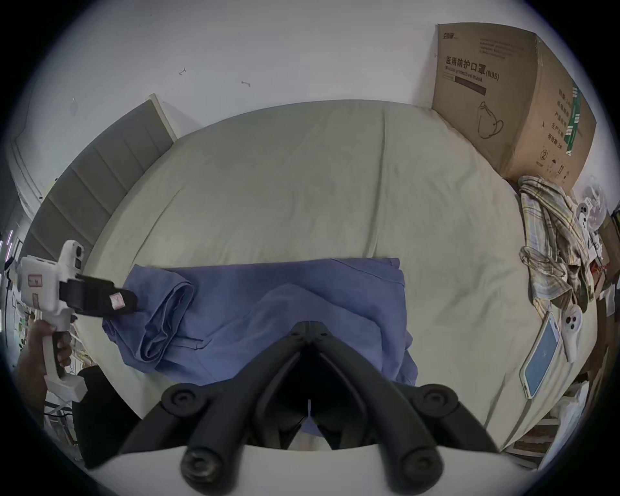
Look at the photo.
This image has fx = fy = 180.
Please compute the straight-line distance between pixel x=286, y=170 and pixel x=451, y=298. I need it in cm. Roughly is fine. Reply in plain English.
The distance is about 37 cm.
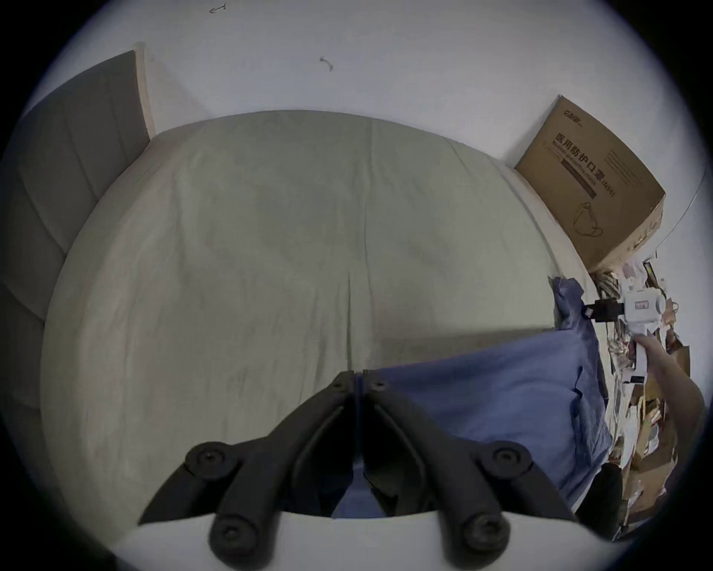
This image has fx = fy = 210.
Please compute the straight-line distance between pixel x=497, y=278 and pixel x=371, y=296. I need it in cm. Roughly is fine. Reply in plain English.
The distance is about 21 cm.
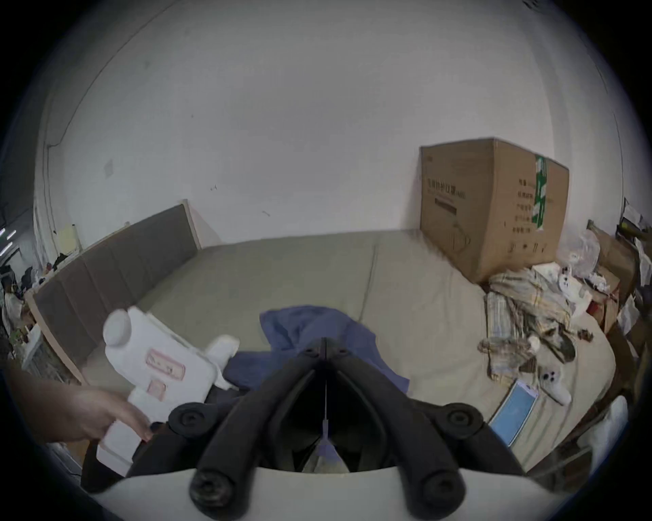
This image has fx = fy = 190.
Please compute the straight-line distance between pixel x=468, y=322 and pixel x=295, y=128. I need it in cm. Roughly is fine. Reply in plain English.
The distance is about 113 cm.
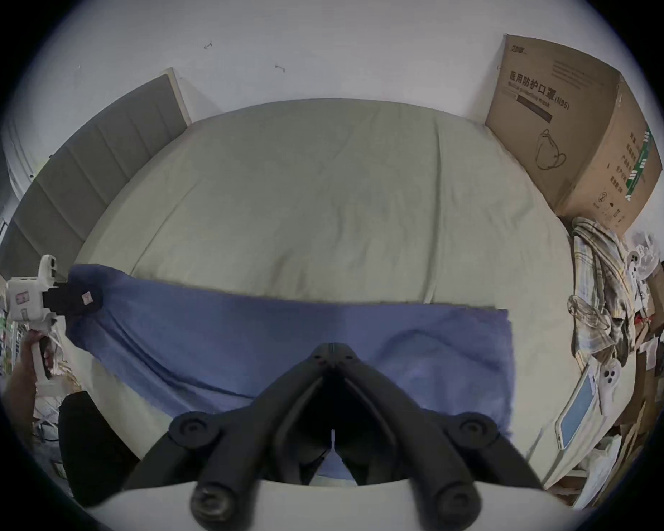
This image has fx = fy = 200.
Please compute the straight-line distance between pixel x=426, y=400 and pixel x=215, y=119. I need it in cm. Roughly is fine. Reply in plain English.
The distance is about 117 cm.
